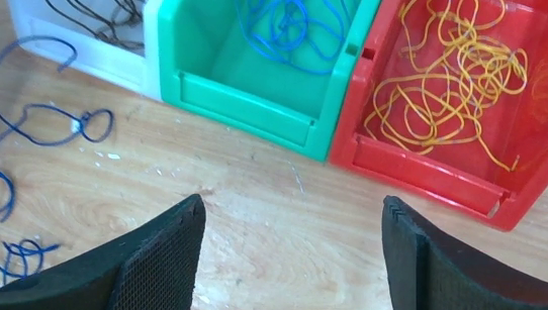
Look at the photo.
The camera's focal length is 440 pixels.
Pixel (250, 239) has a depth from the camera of 304 millimetres.
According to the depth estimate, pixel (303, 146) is 276 millimetres from the camera.
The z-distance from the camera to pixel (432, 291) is 88 millimetres.
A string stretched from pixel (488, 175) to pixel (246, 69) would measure 189 millimetres.
